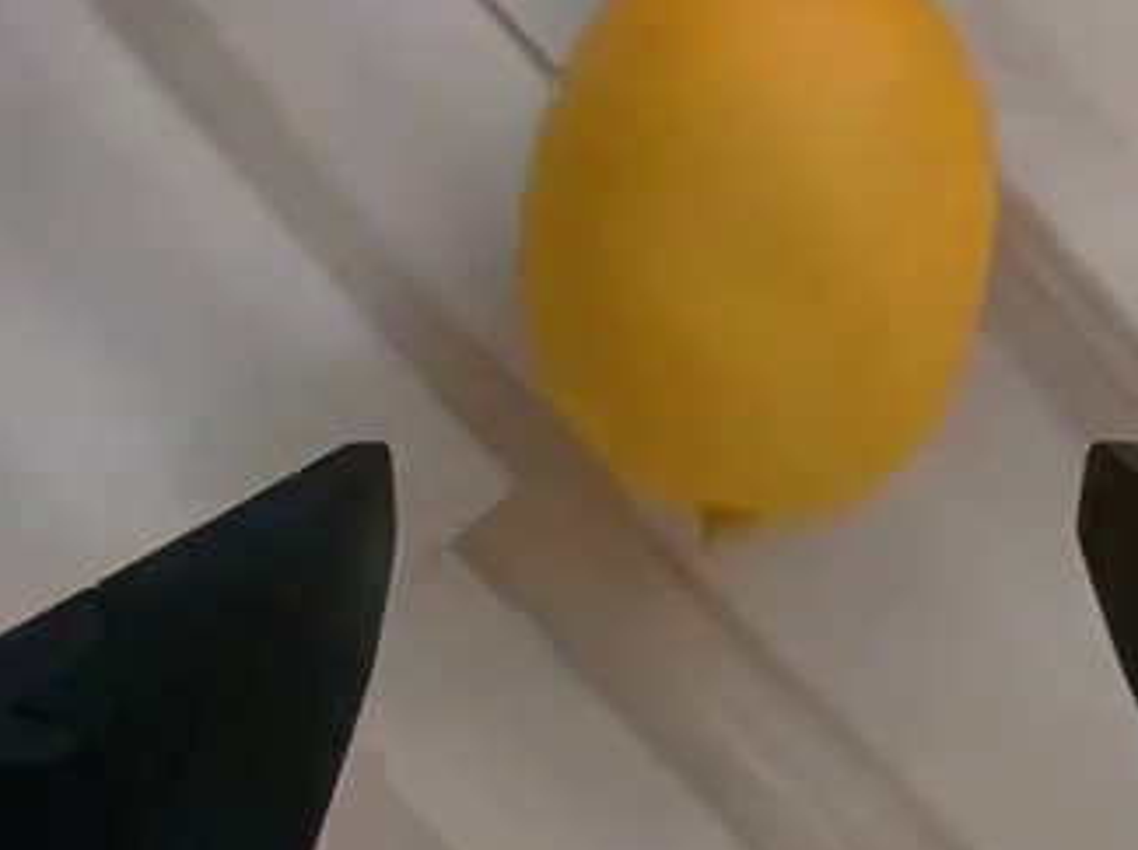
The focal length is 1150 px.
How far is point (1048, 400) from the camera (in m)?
0.18
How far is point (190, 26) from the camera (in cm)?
17.0
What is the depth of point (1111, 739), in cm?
17.6
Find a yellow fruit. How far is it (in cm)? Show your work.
Location: (761, 197)
Opposite edges: (534, 168), (989, 251)
Apparent span = sqrt((989 - 534)**2 + (251 - 168)**2) = 463 px
Physical span ~ 5.3 cm
Depth = focal length * physical span / apparent span = 1150 * 5.3 / 463 = 13.2 cm
